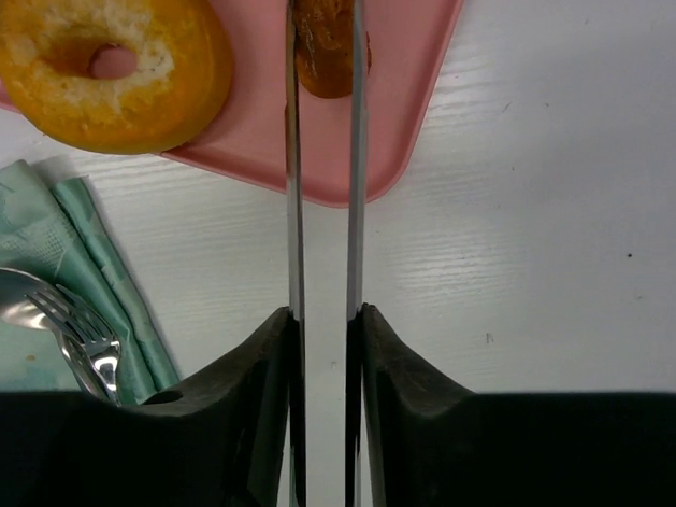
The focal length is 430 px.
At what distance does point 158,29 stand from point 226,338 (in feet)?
0.53

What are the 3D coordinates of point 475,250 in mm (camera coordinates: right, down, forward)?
(74, -2, 228)

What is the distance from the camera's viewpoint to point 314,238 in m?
0.23

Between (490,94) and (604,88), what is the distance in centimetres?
5.5

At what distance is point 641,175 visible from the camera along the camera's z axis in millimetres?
213

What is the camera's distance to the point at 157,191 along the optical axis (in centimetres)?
22.8

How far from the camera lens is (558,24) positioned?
0.20 meters

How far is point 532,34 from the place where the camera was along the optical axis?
7.78 inches

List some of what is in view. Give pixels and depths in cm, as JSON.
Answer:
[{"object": "pink plastic tray", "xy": [405, 72], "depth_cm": 20.3}]

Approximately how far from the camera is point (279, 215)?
228mm

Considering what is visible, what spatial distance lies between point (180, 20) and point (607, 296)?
0.25 meters

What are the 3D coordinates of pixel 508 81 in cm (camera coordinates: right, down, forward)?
(8.3, -8.3, 20.4)

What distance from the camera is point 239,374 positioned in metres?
0.09

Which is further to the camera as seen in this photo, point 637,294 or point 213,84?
point 637,294

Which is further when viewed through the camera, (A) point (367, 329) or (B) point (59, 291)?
(B) point (59, 291)

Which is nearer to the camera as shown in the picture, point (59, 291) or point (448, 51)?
point (448, 51)

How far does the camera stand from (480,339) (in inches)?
9.59

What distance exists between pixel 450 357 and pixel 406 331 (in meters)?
0.03
